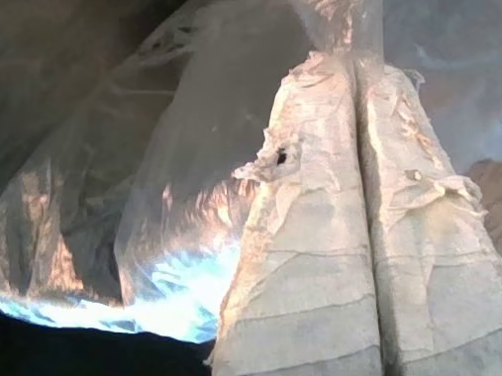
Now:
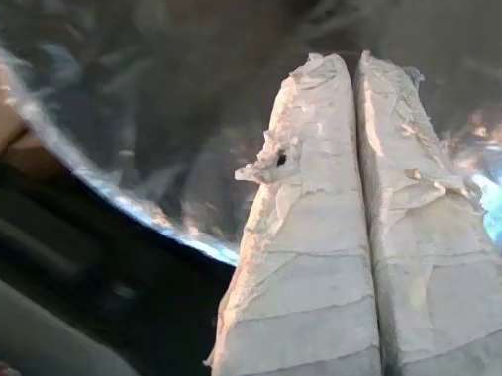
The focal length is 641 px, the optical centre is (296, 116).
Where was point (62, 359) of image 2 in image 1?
out of view
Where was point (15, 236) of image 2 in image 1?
out of view
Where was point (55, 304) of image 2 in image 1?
out of view
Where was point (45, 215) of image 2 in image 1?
out of view
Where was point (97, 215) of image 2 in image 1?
out of view
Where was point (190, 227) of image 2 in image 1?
out of view
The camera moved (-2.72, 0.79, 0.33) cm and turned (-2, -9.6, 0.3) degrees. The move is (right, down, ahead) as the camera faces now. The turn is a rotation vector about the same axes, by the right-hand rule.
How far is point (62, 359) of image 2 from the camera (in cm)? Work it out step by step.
In image 1: out of view, so can't triangulate
Estimated depth ≈ 40.5 cm
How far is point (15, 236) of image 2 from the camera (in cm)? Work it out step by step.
In image 1: out of view, so can't triangulate
Estimated depth ≈ 42.9 cm
